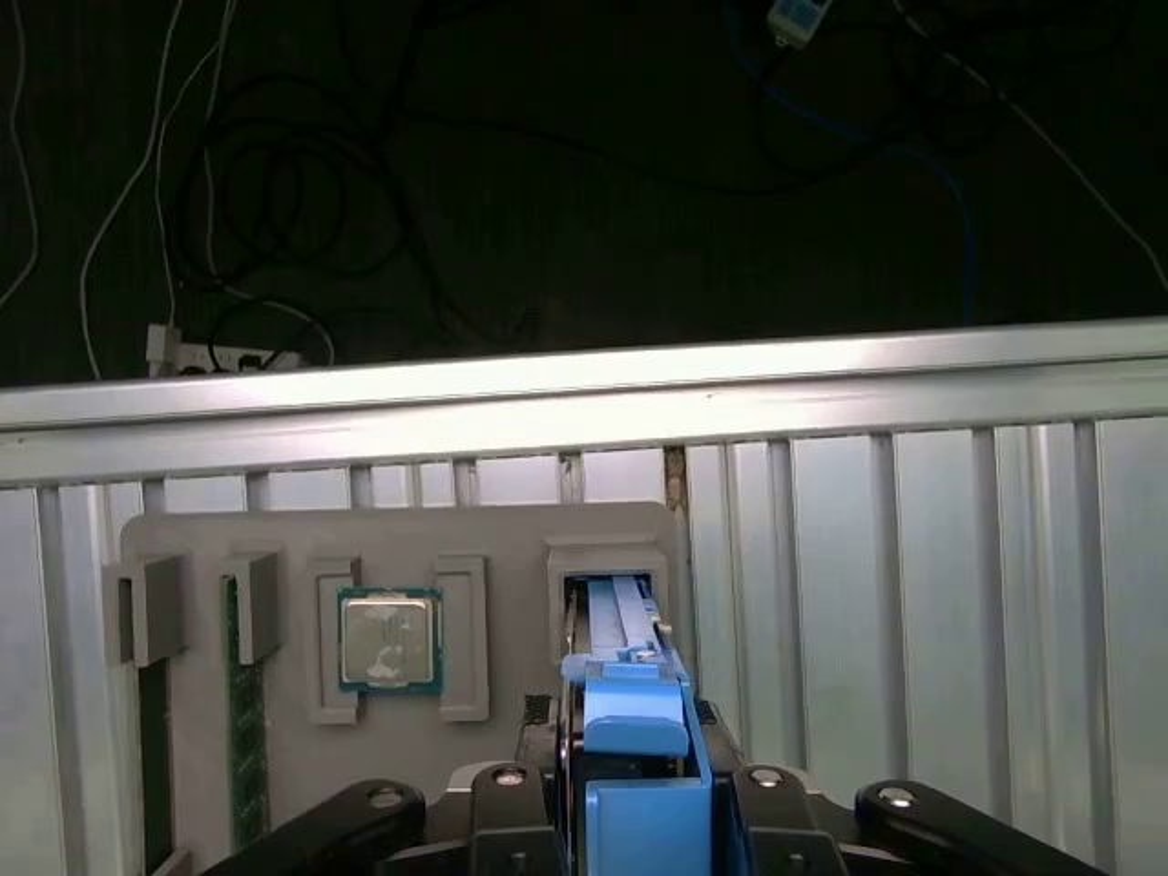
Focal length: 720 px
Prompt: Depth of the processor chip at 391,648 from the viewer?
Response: It's roughly 25.5cm from the lens.

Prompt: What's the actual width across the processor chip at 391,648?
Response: Looks like 3.4cm.

